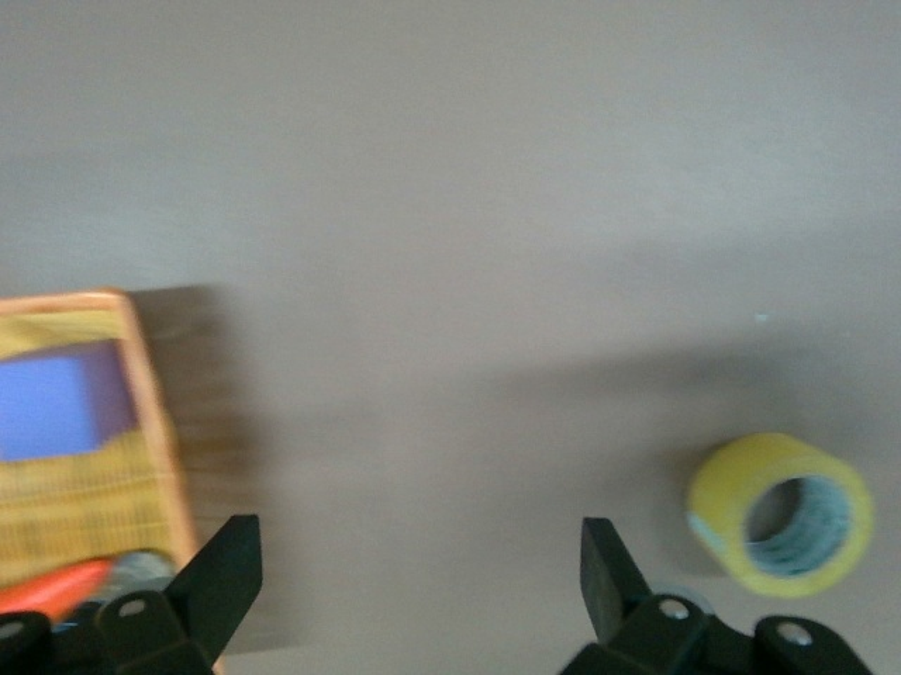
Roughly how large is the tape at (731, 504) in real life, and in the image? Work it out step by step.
Actual size: about 10.8 cm
Edge pixels: (724, 568), (835, 457)
Size in pixels = sqrt((835 - 724)^2 + (568 - 457)^2) = 157 px
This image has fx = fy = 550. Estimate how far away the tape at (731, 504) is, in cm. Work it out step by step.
Depth = focal length * actual size / size in pixels = 550 * 10.8 / 157 = 37.8 cm
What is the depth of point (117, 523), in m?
0.394
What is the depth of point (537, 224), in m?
0.387
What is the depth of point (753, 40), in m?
0.376
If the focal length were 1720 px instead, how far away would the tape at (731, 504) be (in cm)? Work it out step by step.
Depth = focal length * actual size / size in pixels = 1720 * 10.8 / 157 = 118.3 cm
